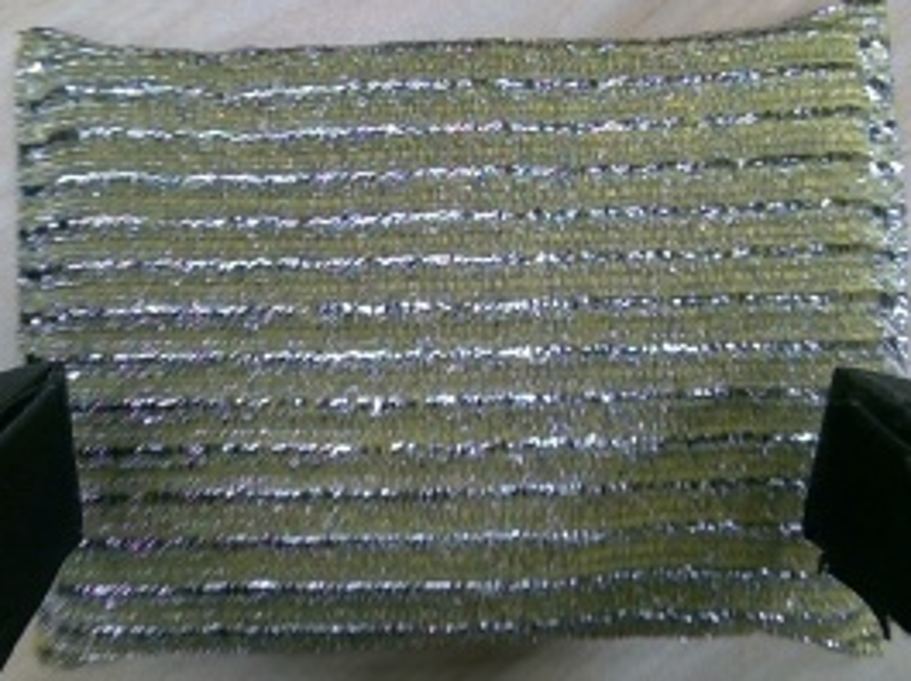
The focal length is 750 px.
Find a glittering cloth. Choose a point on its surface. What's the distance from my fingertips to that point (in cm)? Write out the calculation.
Where the fingertips would meet: pixel (438, 400), depth: about 11.4 cm
Glittering cloth: pixel (458, 290), depth: about 11.7 cm
Ahead = object depth - fingertip depth = 11.7 - 11.4 = 0.3 cm
Right of the fingertips: about 0.3 cm
Down from the fingertips: about -1.7 cm
Distance = sqrt(ahead^2 + right^2 + down^2) = sqrt(0.3^2 + 0.3^2 + (-1.7)^2) = 1.8 cm
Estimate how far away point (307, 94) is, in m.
0.119
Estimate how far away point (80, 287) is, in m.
0.118
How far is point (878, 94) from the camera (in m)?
0.117
